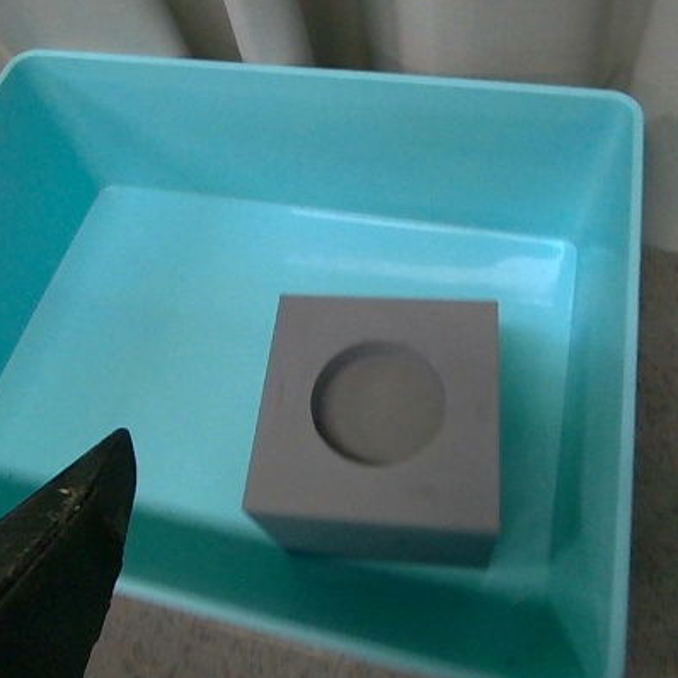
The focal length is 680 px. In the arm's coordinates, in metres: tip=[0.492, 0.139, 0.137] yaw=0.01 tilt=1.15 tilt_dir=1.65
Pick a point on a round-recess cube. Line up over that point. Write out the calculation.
Round-recess cube: at (464, 358)
Going straight down, the gripper lands at: (441, 660)
Error right in the picture ~ 0.018 m
Error up in the picture ~ 0.093 m
Picture right, in the arm's axes = (cos(yaw), sin(yaw)) = (cos(0.01), sin(0.01)) = (1.000, 0.010)
Picture up, in the arm's axes = (-sin(yaw), cos(yaw)) = (-0.010, 1.000)
Move = error right * picture right + error up * picture up = 0.018 * (1.000, 0.010) + 0.093 * (-0.010, 1.000) = (0.017, 0.093) m
New position = tip + move = (0.492, 0.139) + (0.017, 0.093) = (0.509, 0.232) m
Length of the move = sqrt(0.017**2 + 0.093**2) = 0.095 m
Lined up before moving (within 0.02 m)? 0.095 >= 0.02, so no
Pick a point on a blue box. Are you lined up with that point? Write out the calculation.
Blue box: at (312, 135)
Going straight down, the gripper lands at: (441, 660)
Error right in the picture ~ -0.048 m
Error up in the picture ~ 0.237 m
Picture right, in the arm's axes = (cos(yaw), sin(yaw)) = (cos(0.01), sin(0.01)) = (1.000, 0.010)
Picture up, in the arm's axes = (-sin(yaw), cos(yaw)) = (-0.010, 1.000)
Move = error right * picture right + error up * picture up = -0.048 * (1.000, 0.010) + 0.237 * (-0.010, 1.000) = (-0.050, 0.237) m
New position = tip + move = (0.492, 0.139) + (-0.050, 0.237) = (0.442, 0.376) m
Length of the move = sqrt((-0.050)**2 + 0.237**2) = 0.242 m
Lined up (within 0.02 m)? 0.242 >= 0.02, so no
